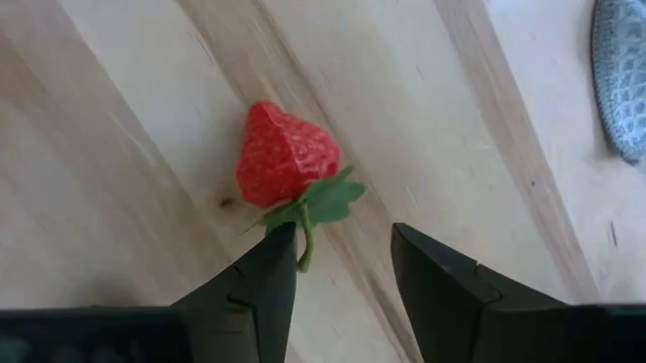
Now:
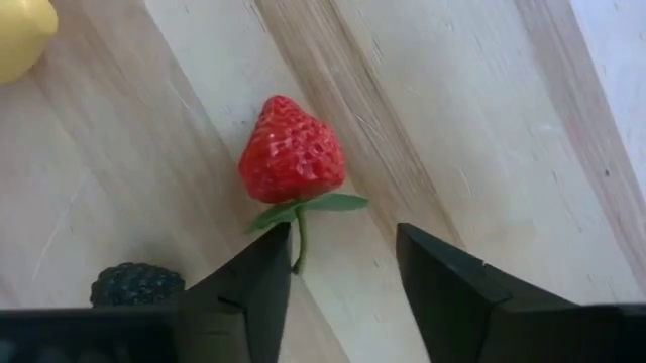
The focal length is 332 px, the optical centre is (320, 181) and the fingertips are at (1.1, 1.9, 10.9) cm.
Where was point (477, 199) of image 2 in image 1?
[424, 212]
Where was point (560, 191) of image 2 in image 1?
[495, 201]
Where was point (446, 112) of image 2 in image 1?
[391, 131]
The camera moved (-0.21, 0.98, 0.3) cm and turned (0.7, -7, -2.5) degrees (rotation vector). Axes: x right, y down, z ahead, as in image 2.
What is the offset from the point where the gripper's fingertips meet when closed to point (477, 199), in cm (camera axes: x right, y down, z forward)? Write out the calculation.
Same point in image 1: (424, 212)
Lens distortion: small
With the camera's turn undone = (424, 212) rotated by (-0.7, 7, 2.5) degrees = (469, 223)
Disparity in y = 223 - 199 = 24 px
Pixels from centre = 223 - 181 = 42 px
Depth = (focal length * move down - pixels from centre * move ahead) / disparity = (332 * 0.98 - 42 * 0.3) / 24 = (325.36 - 12.6) / 24 = 312.76 / 24 = 13.0 cm
Right of the camera = (x - centre x) * depth / focal length = (477 - 320) * 13.0 / 332 = 6.1 cm
Down from the camera = (y - centre y) * depth / focal length = (199 - 181) * 13.0 / 332 = 0.7 cm
Offset = (right, down, depth) - fingertips = (6.1, 0.7, 13.0) - (1.1, 1.9, 10.9) = (5.0, -1.2, 2.1) cm
Between the fingers? no
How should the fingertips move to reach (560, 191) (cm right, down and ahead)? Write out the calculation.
Same point in image 1: (495, 201)
Lens distortion: small
With the camera's turn undone = (495, 201) rotated by (-0.7, 7, 2.5) degrees = (550, 216)
Disparity in y = 216 - 191 = 25 px
Pixels from centre = 216 - 181 = 35 px
Depth = (focal length * move down - pixels from centre * move ahead) / disparity = (332 * 0.98 - 35 * 0.3) / 25 = (325.36 - 10.5) / 25 = 314.86 / 25 = 12.6 cm
Right of the camera = (x - centre x) * depth / focal length = (560 - 320) * 12.6 / 332 = 9.1 cm
Down from the camera = (y - centre y) * depth / focal length = (191 - 181) * 12.6 / 332 = 0.4 cm
Offset = (right, down, depth) - fingertips = (9.1, 0.4, 12.6) - (1.1, 1.9, 10.9) = (8.0, -1.5, 1.7) cm
Between the fingers? no
